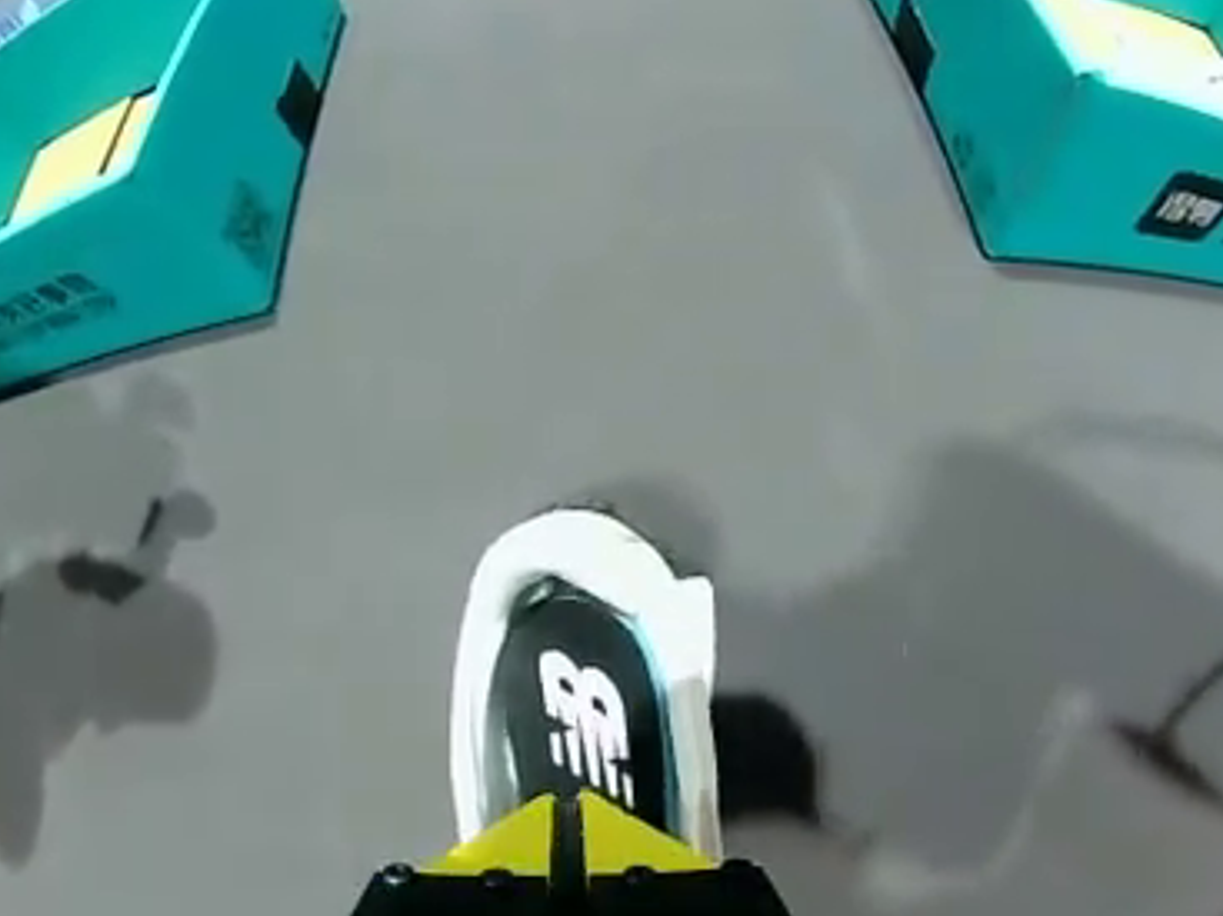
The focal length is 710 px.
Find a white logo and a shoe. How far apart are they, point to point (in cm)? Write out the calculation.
White logo: at (588, 711), depth ≈ 22.7 cm
Shoe: at (588, 641), depth ≈ 21.8 cm
Offset in the image plane ≈ 2.4 cm
Depth offset = 22.7 − 21.8 = 0.9 cm
Total distance = √(offset in the image plane² + depth offset²) = √(2.4² + 0.9²) = 2.6 cm
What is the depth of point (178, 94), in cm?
25.8
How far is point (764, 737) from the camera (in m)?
0.282
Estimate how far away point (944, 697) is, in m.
0.270
